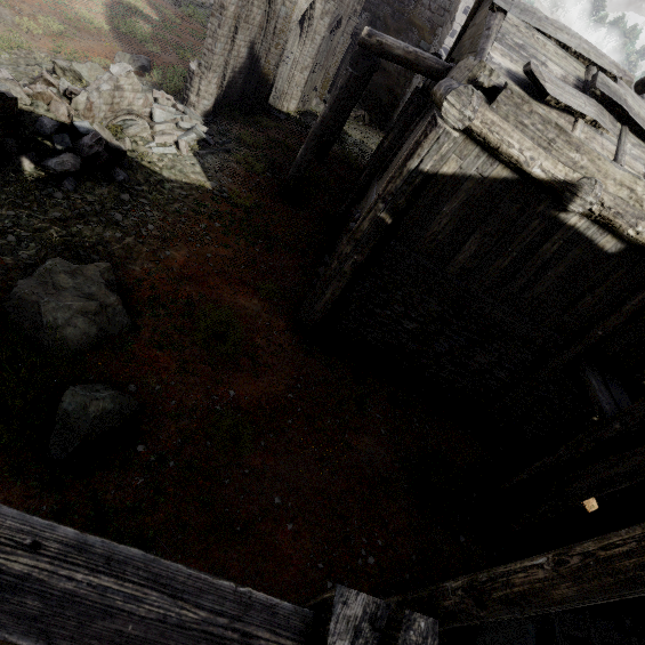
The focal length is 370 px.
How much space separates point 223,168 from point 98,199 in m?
4.23

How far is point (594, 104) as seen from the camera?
6120mm

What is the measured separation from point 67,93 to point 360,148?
13.7 metres

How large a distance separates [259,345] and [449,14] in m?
25.6

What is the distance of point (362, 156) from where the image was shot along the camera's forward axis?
1886 centimetres

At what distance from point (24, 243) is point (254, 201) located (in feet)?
19.2

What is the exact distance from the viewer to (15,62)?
12.2 metres

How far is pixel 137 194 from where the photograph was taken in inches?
344

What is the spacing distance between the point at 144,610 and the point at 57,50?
19.0 metres

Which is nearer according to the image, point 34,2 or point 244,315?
point 244,315

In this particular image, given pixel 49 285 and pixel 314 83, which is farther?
pixel 314 83

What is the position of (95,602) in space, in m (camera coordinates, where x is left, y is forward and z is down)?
(0.45, 0.71, 0.55)

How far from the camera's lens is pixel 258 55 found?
14.4m

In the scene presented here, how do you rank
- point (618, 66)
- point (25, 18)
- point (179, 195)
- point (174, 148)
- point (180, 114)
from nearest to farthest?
point (618, 66), point (179, 195), point (174, 148), point (180, 114), point (25, 18)

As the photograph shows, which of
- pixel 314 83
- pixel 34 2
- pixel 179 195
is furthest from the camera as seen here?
pixel 314 83

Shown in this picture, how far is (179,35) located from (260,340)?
2049 centimetres

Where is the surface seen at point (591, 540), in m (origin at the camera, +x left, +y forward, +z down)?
(-2.24, 2.93, 1.82)

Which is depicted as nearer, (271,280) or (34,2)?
(271,280)

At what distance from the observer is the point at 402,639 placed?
2.62 feet

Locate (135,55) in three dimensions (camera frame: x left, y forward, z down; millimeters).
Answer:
(7612, 15453, -10832)

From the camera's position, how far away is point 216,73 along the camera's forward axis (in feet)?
41.9

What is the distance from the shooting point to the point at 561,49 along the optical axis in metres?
6.54

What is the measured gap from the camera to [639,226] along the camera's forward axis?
612 centimetres
